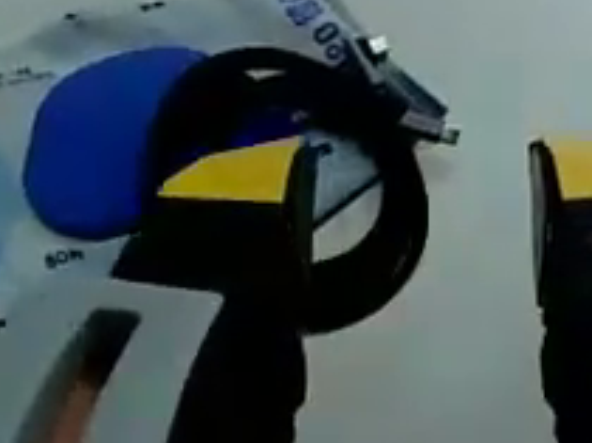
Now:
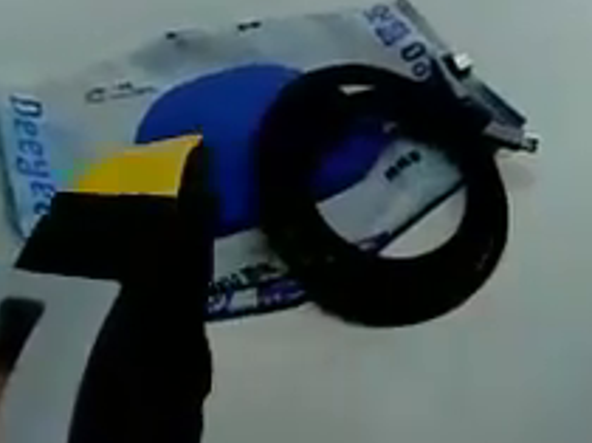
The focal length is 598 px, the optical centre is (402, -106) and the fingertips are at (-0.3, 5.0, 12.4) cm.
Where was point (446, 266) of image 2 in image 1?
[362, 269]
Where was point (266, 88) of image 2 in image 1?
[167, 72]
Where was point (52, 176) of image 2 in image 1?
out of view
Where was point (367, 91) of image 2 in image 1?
[277, 76]
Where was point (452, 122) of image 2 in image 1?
[366, 111]
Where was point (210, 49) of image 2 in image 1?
[110, 31]
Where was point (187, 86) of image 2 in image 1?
[87, 69]
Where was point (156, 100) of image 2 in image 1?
[55, 85]
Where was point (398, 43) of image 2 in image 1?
[310, 24]
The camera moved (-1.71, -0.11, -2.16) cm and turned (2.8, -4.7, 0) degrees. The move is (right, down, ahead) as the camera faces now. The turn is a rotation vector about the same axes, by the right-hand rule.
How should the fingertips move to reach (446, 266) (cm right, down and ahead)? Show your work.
Match in image 1: (362, 269)
Lens distortion: large, but it has little effect on this depth
With the camera's turn undone = (362, 269) rotated by (-2.8, 4.7, 0) degrees = (411, 310)
Shift in y = 310 − 266 = 44 px
Pixels from centre = 310 − (-106) = 416 px
Depth = (focal length × move down − pixels from centre × move ahead) / shift = (598 × (-0.11) − 416 × (-2.16)) / 44 = (-65.78 − (-898.56)) / 44 = 832.78 / 44 = 18.9 cm
Right of the camera ≈ 1.6 cm
Down from the camera ≈ 13.7 cm
Offset = (right, down, depth) − fingertips = (1.6, 13.7, 18.9) − (-0.3, 5.0, 12.4) = (1.9, 8.7, 6.5) cm
Between the fingers? no
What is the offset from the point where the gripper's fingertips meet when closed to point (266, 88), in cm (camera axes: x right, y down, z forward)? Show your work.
Match in image 1: (167, 72)
Lens distortion: too large to triangulate
Depth ≈ 25.0 cm
Right of the camera ≈ -6.0 cm
Down from the camera ≈ 8.6 cm
Offset = (right, down, depth) − fingertips = (-6.0, 8.6, 25.0) − (-0.3, 5.0, 12.4) = (-5.7, 3.6, 12.6) cm
Between the fingers? no
